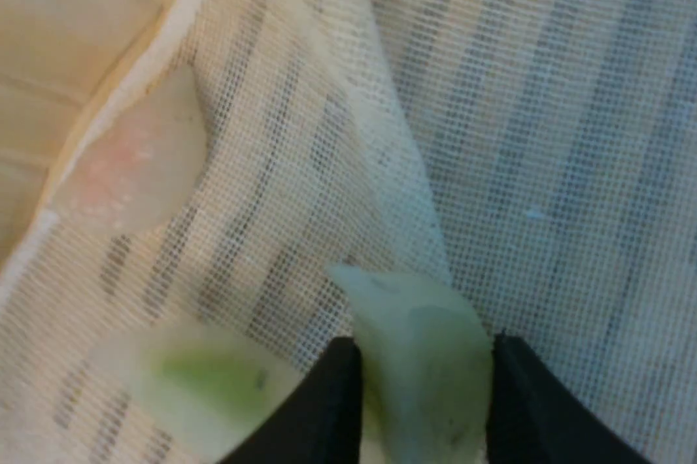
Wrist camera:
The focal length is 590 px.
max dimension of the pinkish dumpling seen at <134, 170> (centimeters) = 3.7
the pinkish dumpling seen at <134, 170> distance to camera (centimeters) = 12.8
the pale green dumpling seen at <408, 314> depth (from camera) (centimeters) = 11.5
